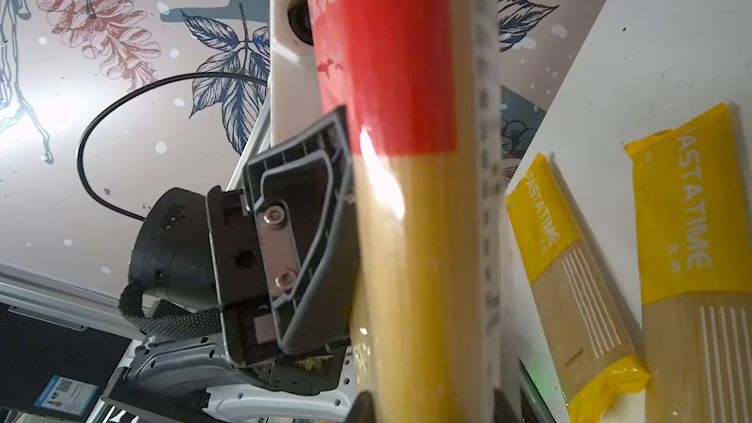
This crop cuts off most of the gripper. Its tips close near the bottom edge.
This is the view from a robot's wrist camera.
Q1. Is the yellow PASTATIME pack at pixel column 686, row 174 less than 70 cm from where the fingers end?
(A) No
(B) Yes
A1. B

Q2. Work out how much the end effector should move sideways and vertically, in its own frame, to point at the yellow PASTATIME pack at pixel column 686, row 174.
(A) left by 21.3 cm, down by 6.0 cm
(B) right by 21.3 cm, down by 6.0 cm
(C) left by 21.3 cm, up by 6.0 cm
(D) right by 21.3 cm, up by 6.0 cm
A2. B

